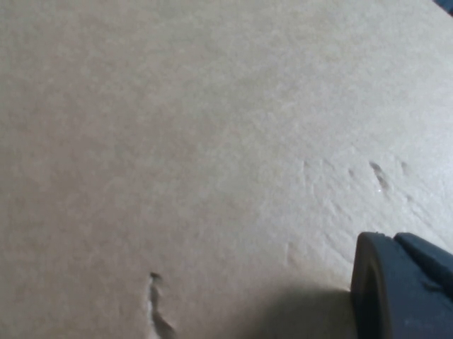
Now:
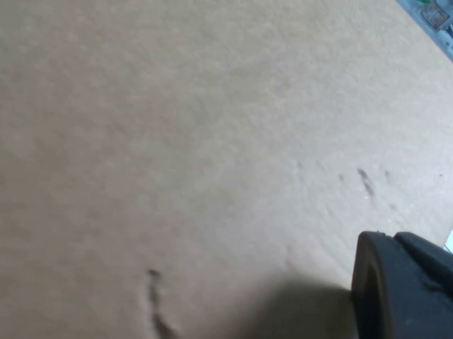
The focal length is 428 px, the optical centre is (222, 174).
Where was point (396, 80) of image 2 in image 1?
[416, 69]
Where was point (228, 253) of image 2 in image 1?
[231, 252]
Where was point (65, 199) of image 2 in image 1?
[79, 214]
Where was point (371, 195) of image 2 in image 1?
[385, 188]
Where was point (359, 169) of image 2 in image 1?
[371, 163]
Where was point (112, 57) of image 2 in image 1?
[121, 84]
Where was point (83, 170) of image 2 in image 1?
[95, 188]
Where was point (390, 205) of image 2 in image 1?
[406, 196]
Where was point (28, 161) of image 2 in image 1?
[47, 184]
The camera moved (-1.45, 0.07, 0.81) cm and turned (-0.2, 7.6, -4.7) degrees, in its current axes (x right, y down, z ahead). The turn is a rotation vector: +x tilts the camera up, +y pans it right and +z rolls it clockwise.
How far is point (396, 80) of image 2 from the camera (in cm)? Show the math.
In image 1: (416, 69)
Lens distortion: small
With the camera's turn undone = (416, 69) rotated by (0.2, -7.6, 4.7) degrees = (359, 86)
Parallax in x = 359 - 396 = -37 px
Pixels from centre = 359 - 222 = 137 px
Depth = (focal length * move right - pixels from centre * move ahead) / parallax = (428 * (-1.45) - 137 * 0.81) / (-37) = (-620.6 - 110.97) / (-37) = -731.57 / (-37) = 19.8 cm
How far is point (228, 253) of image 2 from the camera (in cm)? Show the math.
In image 1: (231, 252)
Lens distortion: small
With the camera's turn undone = (231, 252) rotated by (0.2, -7.6, 4.7) degrees = (168, 249)
Parallax in x = 168 - 228 = -60 px
Pixels from centre = 168 - 222 = -54 px
Depth = (focal length * move right - pixels from centre * move ahead) / parallax = (428 * (-1.45) - (-54) * 0.81) / (-60) = (-620.6 - (-43.74)) / (-60) = -576.86 / (-60) = 9.6 cm
